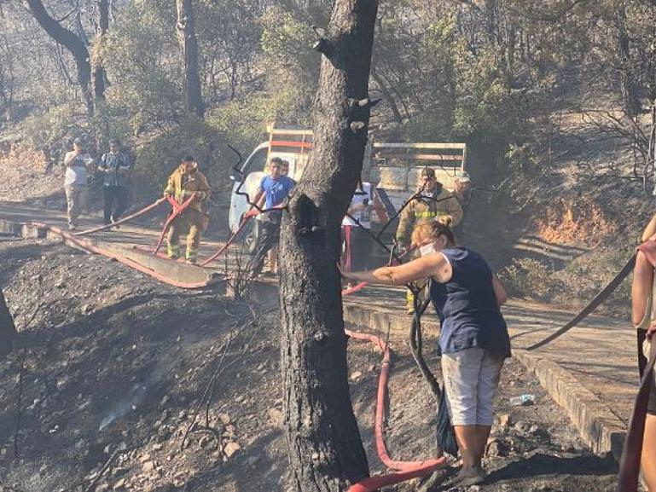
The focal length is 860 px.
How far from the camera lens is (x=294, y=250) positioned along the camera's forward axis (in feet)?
17.0

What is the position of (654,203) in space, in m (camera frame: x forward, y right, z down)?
(13.06, 4.98, -0.65)

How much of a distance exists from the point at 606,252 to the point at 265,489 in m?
7.64

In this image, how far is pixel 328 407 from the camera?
16.6ft

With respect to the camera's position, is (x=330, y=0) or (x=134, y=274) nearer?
(x=134, y=274)

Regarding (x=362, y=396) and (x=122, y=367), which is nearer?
(x=362, y=396)

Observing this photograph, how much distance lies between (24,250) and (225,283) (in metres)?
5.82

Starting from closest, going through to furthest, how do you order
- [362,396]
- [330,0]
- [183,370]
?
[362,396] → [183,370] → [330,0]

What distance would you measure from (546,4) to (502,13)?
102 inches

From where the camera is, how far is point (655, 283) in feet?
12.4

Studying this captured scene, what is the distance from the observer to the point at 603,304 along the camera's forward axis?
11139 millimetres

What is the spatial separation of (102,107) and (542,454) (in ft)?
68.6

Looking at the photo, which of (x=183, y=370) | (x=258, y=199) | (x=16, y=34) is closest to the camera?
(x=183, y=370)

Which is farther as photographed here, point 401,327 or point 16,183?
point 16,183

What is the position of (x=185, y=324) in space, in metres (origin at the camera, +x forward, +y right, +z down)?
(10.04, -1.67, 0.92)

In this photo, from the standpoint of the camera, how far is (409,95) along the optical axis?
1667 centimetres

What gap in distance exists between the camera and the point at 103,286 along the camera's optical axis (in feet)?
39.5

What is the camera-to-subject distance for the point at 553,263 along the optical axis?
42.9 feet

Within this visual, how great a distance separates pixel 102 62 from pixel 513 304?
16.6 metres

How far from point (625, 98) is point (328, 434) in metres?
10.1

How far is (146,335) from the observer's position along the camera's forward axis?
32.9 feet

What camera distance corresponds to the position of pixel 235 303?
407 inches

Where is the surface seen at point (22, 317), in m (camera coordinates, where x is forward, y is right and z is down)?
(12.15, -4.33, 1.02)
